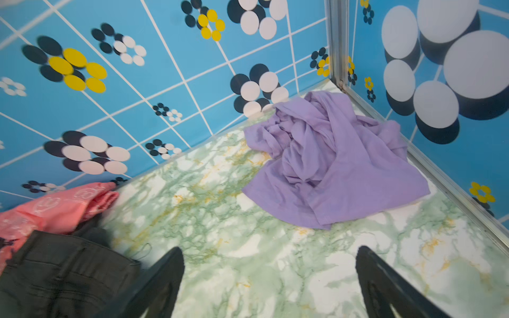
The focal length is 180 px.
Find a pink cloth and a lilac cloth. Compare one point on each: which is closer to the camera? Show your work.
Pink cloth: at (67, 211), depth ≈ 43.1 cm
Lilac cloth: at (340, 173), depth ≈ 30.0 cm
Comparison: 30.0 < 43.1
Closer to the camera: lilac cloth
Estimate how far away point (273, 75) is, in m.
0.490
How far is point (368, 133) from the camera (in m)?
0.334
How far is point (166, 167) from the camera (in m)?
0.518
